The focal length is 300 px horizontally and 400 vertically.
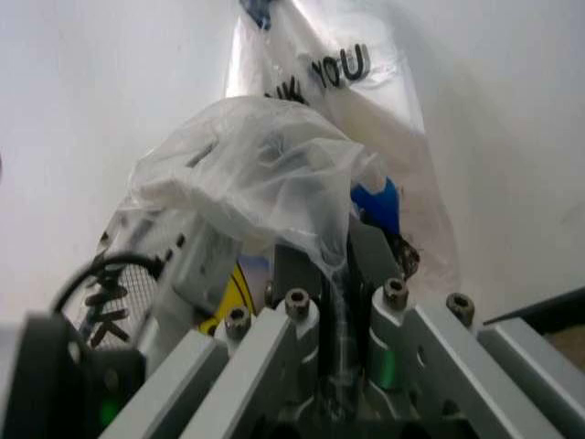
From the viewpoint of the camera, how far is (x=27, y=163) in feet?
1.646

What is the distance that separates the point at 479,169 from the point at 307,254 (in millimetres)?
427

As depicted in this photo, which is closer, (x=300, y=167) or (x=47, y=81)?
(x=300, y=167)

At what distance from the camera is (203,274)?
6.02 inches

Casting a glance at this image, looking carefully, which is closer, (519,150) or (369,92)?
(369,92)

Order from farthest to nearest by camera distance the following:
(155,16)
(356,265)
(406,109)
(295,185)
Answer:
(155,16) > (406,109) > (295,185) > (356,265)

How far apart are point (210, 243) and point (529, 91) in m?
0.453

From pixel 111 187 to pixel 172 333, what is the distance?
444mm

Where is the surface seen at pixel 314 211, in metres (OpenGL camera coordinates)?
(0.009, 0.003, -0.109)

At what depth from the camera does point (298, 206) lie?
0.363 feet

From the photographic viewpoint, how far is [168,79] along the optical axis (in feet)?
1.426

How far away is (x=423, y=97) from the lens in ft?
1.326

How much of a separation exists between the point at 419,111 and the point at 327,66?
11.5cm

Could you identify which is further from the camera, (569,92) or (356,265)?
(569,92)

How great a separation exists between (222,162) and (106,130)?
1.429 feet

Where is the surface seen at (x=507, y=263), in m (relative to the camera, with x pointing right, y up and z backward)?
(0.345, -0.049, -0.465)

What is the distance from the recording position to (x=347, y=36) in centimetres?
34.9

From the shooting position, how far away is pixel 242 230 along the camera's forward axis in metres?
0.116

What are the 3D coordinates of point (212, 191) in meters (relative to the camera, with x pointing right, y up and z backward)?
(-0.033, 0.010, -0.126)

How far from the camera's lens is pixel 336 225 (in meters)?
0.107

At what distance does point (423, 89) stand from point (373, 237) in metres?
0.359

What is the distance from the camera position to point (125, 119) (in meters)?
0.460

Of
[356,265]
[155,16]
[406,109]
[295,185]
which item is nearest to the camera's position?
[356,265]
